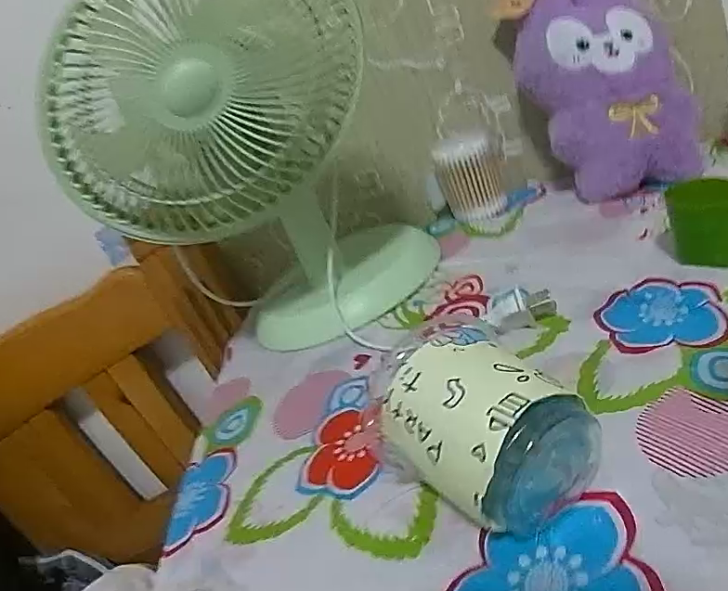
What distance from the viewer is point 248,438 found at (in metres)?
0.369

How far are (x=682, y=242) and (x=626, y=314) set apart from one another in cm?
6.7

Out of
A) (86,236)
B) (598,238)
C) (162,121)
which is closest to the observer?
(162,121)

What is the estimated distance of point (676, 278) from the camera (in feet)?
1.020

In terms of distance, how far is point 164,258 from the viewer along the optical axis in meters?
0.544

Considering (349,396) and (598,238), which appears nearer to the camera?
(349,396)

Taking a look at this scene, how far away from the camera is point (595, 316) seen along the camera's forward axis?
1.025 ft

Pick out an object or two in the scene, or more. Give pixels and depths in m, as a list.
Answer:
- green fan [207,97]: 0.320 m
- pale yellow label [486,422]: 0.185 m
- wooden chair [68,413]: 0.671 m

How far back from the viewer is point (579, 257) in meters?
0.382

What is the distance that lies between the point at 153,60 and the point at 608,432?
1.074 ft

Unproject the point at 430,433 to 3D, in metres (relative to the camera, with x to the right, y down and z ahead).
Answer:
(0.024, 0.050, 0.202)

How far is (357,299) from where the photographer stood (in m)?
0.438

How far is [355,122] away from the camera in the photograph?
53.9cm

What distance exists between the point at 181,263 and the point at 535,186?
0.351 m

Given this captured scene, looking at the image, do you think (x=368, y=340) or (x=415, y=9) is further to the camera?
(x=415, y=9)

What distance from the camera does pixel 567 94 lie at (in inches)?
17.21

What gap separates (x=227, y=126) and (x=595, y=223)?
28.1 cm

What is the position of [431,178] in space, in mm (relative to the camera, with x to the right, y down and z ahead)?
(61, -115, 550)
